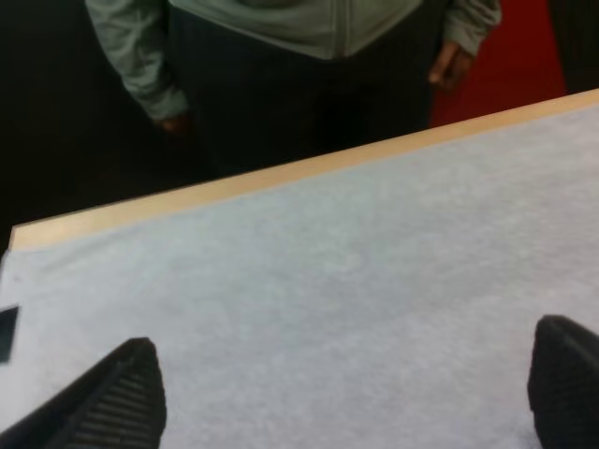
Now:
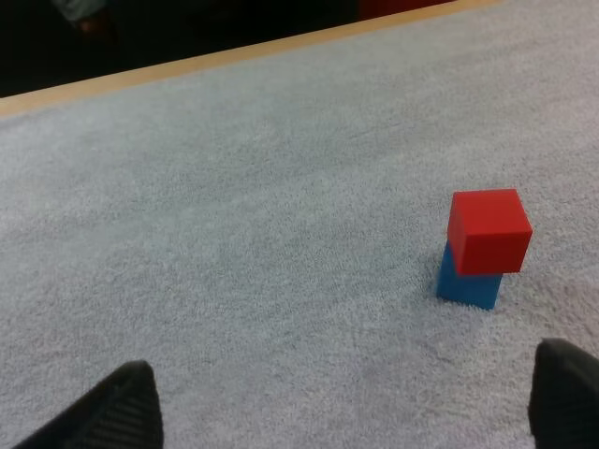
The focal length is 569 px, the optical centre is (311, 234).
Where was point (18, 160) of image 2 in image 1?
[110, 287]
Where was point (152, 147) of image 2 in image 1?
[239, 276]
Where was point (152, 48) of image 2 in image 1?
[229, 144]
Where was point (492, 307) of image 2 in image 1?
out of view
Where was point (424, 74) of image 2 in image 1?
[512, 196]
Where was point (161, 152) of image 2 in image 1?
[249, 282]
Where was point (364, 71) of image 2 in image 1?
[448, 190]
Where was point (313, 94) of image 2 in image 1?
[396, 215]
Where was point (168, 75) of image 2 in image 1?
[251, 187]
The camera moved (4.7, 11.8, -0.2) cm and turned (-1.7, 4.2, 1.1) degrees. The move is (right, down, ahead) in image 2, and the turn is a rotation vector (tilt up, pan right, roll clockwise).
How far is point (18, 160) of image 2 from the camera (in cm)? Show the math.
In image 1: (110, 287)
Lens distortion: small
Without the rotation = (110, 287) rotated by (1.7, -4.2, -1.1) degrees = (63, 276)
Shift in y = 276 − 160 = 116 px
Pixels from centre = 276 − 234 = 42 px
Depth = (focal length × move down − pixels from centre × move ahead) ÷ shift = (569 × 11.8 − 42 × (-0.2)) ÷ 116 = (6714.2 − (-8.4)) ÷ 116 = 6722.6 ÷ 116 = 58.0 cm
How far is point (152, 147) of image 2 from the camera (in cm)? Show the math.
In image 1: (239, 276)
Lens distortion: small
Without the rotation = (239, 276) rotated by (1.7, -4.2, -1.1) degrees = (197, 261)
Shift in y = 261 − 147 = 114 px
Pixels from centre = 261 − 234 = 27 px
Depth = (focal length × move down − pixels from centre × move ahead) ÷ shift = (569 × 11.8 − 27 × (-0.2)) ÷ 114 = (6714.2 − (-5.4)) ÷ 114 = 6719.6 ÷ 114 = 58.9 cm
